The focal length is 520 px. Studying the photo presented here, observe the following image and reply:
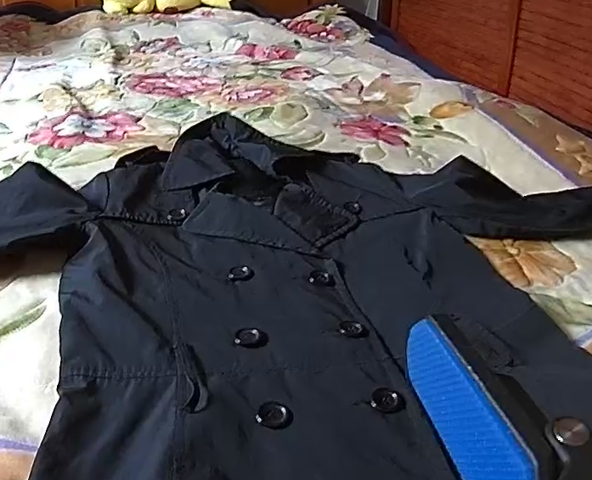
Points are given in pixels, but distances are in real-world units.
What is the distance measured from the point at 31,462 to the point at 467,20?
4.810ft

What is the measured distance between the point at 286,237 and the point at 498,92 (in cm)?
97.7

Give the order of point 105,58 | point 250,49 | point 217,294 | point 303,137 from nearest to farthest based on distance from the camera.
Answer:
1. point 217,294
2. point 303,137
3. point 105,58
4. point 250,49

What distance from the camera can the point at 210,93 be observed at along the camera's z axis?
3.407ft

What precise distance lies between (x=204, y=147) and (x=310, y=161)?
0.148 m

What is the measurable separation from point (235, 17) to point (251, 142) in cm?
99.9

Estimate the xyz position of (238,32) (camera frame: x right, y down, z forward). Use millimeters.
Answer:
(-161, -621, 1477)

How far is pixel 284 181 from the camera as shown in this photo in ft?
2.188

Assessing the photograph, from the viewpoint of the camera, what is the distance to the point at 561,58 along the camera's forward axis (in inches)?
41.28

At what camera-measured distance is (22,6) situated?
1411mm

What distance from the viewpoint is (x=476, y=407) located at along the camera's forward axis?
87mm

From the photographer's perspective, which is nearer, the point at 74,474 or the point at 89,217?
the point at 74,474

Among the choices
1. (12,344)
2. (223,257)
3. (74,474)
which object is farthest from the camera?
(223,257)

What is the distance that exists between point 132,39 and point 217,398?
1292mm

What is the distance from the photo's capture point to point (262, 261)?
20.90 inches

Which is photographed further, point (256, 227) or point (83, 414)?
point (256, 227)

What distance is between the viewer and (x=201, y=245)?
537mm

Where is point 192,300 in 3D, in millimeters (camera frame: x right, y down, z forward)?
(-91, 55, 459)

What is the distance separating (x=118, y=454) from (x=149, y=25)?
4.672 feet

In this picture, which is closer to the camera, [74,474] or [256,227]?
[74,474]

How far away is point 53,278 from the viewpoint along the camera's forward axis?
46.5 centimetres

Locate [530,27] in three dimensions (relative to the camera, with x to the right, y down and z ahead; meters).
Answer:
(0.600, -0.488, 1.119)

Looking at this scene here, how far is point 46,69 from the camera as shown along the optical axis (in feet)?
3.625
